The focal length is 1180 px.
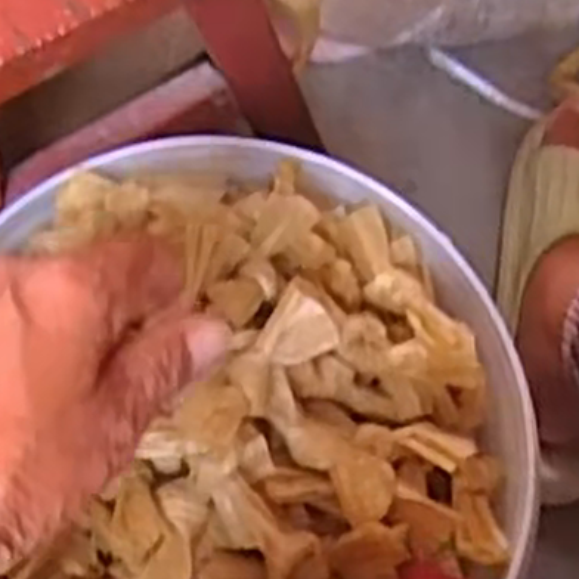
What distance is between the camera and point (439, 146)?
79.4 cm

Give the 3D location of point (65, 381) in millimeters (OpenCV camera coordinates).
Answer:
(-57, 24, 299)

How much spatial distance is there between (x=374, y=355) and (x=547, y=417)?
26.3cm

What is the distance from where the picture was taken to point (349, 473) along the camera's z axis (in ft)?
1.460

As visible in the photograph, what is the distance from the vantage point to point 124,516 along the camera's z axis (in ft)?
1.370

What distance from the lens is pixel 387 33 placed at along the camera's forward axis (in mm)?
791

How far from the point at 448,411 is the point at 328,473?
0.082 meters

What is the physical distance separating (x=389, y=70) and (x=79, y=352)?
1.787 ft

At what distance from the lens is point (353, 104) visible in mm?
797

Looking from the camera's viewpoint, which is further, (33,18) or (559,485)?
(559,485)

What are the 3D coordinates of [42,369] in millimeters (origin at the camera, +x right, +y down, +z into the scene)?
(-63, 20, 296)

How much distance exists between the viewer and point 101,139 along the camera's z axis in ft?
1.765

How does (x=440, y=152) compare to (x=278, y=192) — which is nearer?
(x=278, y=192)

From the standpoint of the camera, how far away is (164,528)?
420mm

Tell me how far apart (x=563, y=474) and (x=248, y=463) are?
33.0cm

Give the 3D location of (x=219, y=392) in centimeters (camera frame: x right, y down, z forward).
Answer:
(-2.6, 3.7, 42.9)

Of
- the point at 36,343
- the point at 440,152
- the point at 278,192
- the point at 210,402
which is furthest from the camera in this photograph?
the point at 440,152

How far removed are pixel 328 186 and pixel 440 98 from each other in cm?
30.6

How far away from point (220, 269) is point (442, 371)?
97 mm

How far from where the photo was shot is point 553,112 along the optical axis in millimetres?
779

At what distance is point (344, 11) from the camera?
777mm

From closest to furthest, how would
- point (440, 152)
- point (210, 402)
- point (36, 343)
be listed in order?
point (36, 343) → point (210, 402) → point (440, 152)

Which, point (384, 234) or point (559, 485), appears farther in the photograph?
point (559, 485)
